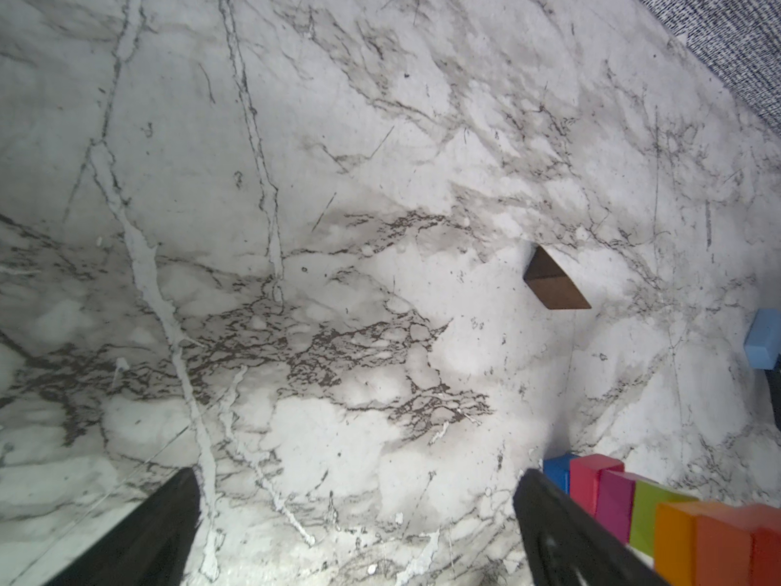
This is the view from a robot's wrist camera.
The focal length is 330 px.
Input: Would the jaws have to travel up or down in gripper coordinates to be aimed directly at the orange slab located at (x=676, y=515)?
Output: Down
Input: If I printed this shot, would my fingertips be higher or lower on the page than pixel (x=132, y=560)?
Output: Higher
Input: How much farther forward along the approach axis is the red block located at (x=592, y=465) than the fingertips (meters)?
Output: 0.065 meters
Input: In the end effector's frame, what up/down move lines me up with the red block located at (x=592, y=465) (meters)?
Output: Down: 0.075 meters
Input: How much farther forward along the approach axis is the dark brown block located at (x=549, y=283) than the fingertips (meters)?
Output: 0.113 meters
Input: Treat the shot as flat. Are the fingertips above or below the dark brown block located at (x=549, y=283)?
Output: Below
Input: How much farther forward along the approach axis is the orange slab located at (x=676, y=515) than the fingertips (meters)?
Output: 0.024 meters
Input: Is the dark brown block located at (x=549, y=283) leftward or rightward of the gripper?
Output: Right
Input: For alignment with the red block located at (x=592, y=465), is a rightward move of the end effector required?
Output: Yes
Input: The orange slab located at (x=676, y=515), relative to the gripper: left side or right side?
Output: Right
